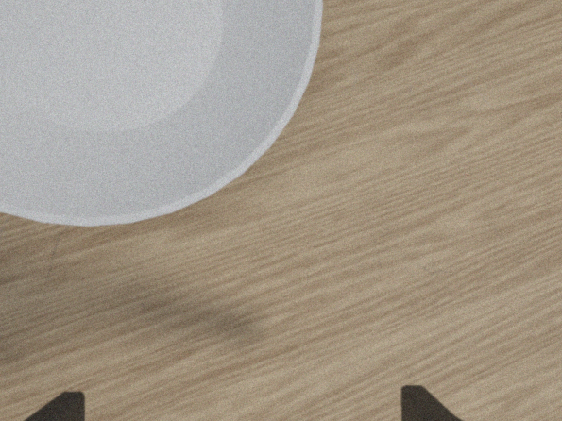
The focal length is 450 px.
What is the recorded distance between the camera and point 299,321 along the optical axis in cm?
19.1

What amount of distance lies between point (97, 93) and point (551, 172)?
205 millimetres

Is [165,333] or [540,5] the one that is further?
[540,5]

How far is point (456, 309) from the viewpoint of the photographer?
20.4cm

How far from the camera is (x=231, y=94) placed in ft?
0.577

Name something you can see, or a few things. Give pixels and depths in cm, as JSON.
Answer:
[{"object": "plate", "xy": [131, 94], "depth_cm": 17.5}]

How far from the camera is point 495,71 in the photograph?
20.7cm

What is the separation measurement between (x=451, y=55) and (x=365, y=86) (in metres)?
0.044

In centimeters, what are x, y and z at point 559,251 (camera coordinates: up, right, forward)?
(-2.0, 13.2, 21.3)

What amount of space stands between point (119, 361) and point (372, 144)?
0.139 m

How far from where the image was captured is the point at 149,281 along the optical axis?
7.08 inches

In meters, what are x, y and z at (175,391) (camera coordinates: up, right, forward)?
(-0.074, -0.043, 0.181)

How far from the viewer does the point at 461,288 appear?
0.669 ft

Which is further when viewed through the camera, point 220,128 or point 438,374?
point 438,374

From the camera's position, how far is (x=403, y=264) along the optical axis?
199mm

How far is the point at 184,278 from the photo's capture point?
182 millimetres

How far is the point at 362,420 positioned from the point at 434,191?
107mm
